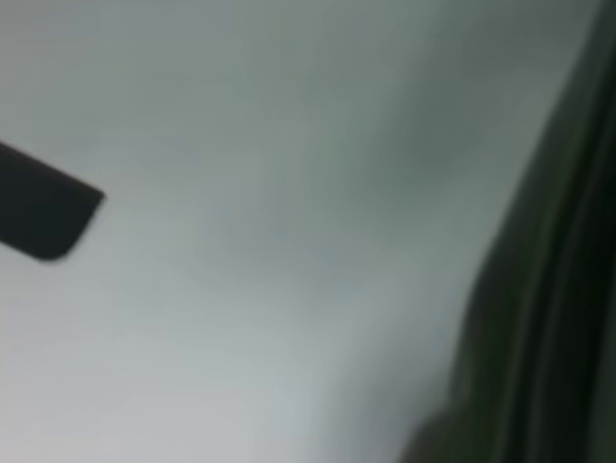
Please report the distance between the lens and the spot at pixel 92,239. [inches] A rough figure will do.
Roughly 10 in.
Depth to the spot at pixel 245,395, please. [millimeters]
It's 259 mm away.
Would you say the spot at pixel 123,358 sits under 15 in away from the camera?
Yes.
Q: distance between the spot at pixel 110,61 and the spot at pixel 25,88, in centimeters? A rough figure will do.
Looks like 2 cm.
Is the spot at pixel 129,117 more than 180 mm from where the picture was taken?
Yes.
